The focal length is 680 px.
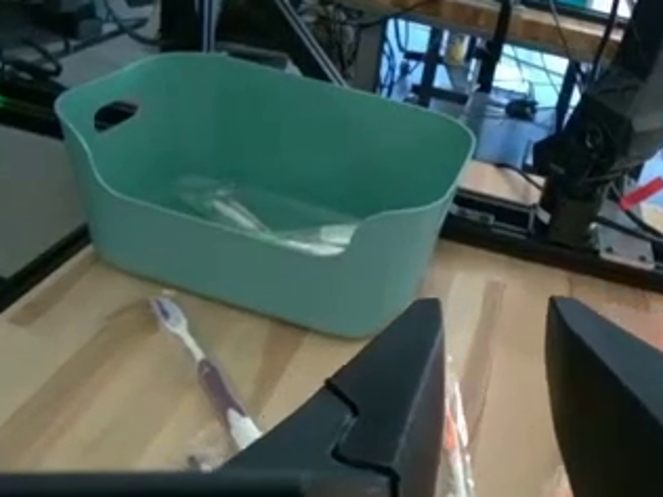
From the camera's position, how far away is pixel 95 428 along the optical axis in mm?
408

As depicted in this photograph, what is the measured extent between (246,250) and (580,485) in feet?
1.272

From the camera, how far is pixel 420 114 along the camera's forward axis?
549 millimetres

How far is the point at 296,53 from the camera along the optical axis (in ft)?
1.925

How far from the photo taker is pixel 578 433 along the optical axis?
0.087 m

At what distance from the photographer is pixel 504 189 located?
2.282 feet

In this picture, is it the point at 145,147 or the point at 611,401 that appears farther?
the point at 145,147

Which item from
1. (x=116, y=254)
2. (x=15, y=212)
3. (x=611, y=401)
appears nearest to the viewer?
(x=611, y=401)

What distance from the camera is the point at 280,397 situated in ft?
1.440

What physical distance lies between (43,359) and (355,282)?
0.195 metres

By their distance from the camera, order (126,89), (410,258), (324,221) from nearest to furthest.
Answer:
(410,258)
(126,89)
(324,221)

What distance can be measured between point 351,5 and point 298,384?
1358 millimetres

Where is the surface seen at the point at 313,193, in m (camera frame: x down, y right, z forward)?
(-0.049, -0.013, 0.615)

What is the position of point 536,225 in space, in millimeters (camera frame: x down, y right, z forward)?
(-21, 191, 614)

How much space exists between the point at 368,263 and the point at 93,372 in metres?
0.179

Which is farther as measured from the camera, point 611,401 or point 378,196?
point 378,196

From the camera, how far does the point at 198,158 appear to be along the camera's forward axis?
63.2cm

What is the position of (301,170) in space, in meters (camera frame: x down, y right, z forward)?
(-0.069, -0.024, 0.611)

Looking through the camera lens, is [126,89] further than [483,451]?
Yes

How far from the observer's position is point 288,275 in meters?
0.463

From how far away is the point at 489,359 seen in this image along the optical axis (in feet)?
1.587

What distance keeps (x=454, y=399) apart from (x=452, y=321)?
0.086 metres

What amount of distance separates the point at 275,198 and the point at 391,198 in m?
0.106
